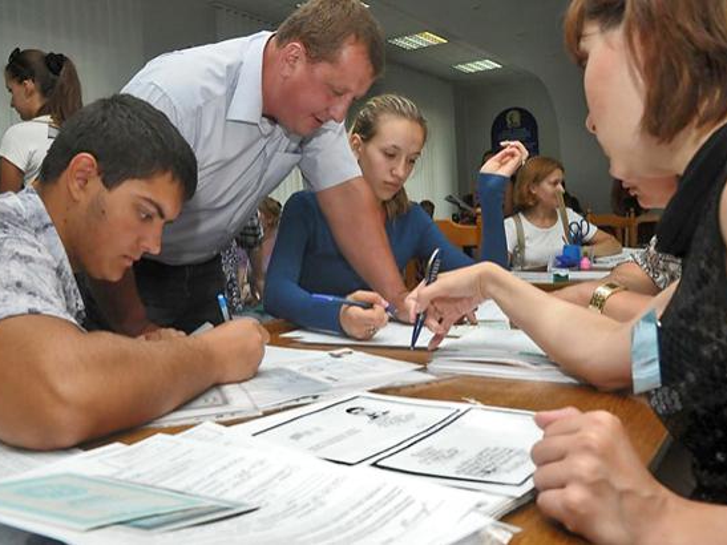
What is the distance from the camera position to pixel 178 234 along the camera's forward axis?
5.58 feet

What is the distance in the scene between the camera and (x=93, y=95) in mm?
4852

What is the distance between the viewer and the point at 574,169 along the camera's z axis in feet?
26.5

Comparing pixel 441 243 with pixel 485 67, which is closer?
pixel 441 243

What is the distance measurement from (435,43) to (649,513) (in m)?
7.68

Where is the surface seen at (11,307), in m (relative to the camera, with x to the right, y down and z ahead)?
(-0.38, 0.04, 0.78)

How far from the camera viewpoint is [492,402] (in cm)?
94

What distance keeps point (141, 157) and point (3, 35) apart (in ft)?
13.3

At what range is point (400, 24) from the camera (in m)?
6.80

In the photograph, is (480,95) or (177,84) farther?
(480,95)

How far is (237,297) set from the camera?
244 centimetres

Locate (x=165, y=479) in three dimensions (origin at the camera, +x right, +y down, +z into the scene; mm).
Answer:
(-171, 179, 620)

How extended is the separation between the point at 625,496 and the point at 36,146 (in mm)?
2656

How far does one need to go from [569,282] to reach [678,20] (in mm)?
1765

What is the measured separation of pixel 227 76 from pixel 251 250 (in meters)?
1.65

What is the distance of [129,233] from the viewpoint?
1.05 m

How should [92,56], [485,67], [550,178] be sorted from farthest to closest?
[485,67], [92,56], [550,178]

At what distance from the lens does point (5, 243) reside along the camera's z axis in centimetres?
86

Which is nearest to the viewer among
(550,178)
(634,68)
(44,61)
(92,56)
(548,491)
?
(548,491)

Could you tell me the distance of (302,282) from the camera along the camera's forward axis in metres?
1.92

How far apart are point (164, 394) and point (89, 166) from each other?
373mm

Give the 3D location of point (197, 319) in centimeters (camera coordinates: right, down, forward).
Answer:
(-43, 12, 187)

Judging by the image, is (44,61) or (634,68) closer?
(634,68)
